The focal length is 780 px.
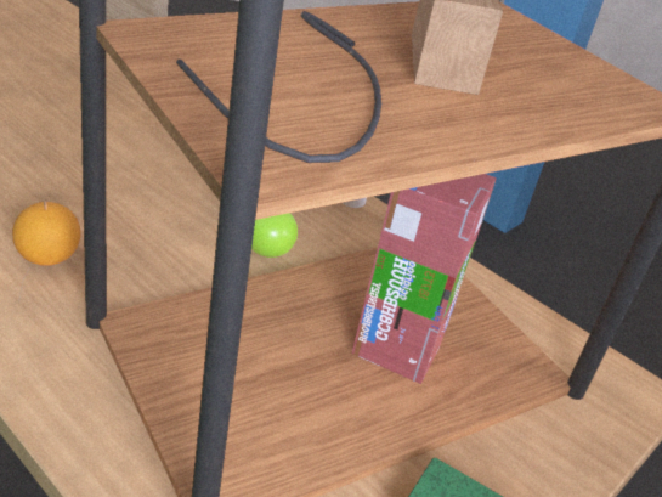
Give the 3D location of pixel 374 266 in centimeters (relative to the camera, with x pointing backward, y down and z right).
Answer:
(-69.9, 1.6, 3.9)

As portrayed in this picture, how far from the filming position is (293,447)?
2.179 ft

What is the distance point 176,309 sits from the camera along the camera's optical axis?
2.538 feet

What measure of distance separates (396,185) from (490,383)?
36.3 cm

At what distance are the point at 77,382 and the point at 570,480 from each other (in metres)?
0.443

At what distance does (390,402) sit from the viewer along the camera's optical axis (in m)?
0.723

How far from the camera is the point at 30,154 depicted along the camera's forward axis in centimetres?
96.7

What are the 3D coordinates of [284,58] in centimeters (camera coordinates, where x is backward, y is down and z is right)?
(-57.2, -14.1, -3.4)

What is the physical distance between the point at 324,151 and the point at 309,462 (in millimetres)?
300

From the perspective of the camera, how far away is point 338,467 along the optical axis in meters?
0.656

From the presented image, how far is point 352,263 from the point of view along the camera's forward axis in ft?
2.889

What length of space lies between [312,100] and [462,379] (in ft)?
1.170

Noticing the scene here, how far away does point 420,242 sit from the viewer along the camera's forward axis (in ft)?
2.183

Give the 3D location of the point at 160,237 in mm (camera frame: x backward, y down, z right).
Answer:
(-877, -12, -193)

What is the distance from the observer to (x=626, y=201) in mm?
2714

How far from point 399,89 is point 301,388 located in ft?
0.983

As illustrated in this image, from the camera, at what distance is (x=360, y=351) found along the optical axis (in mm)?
758
